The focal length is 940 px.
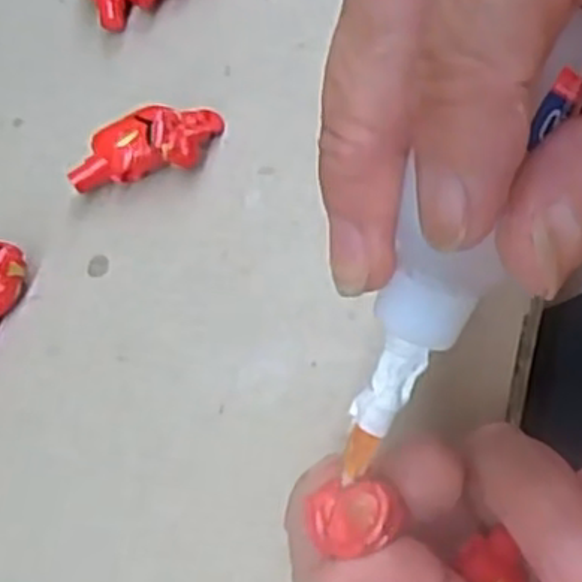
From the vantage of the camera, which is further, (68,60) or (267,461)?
(68,60)

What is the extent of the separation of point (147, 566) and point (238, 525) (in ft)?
0.076

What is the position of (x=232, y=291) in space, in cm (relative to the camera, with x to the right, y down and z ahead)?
(-1.5, 0.0, 25.7)

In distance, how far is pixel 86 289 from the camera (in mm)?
266

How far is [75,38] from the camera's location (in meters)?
0.292

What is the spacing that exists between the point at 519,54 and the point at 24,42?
21.2cm

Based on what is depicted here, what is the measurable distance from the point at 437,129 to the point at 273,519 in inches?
5.30

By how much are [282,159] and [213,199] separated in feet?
0.073

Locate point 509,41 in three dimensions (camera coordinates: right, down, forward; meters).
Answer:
(0.029, -0.033, 0.119)

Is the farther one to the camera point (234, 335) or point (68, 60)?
point (68, 60)

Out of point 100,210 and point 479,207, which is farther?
point 100,210

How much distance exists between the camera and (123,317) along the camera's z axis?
0.261m

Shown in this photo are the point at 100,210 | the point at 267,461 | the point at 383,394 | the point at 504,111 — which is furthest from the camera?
the point at 100,210

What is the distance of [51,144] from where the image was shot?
0.928 feet

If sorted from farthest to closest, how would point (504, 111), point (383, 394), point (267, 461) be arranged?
1. point (267, 461)
2. point (383, 394)
3. point (504, 111)

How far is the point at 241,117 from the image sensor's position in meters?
0.277

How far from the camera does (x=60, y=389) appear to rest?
0.257m

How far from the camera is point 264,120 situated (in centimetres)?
27.5

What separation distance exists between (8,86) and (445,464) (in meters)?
0.182

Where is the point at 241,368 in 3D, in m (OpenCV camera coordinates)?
(-0.012, 0.020, 0.250)

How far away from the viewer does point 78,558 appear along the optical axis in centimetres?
24.2

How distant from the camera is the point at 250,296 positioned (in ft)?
0.837
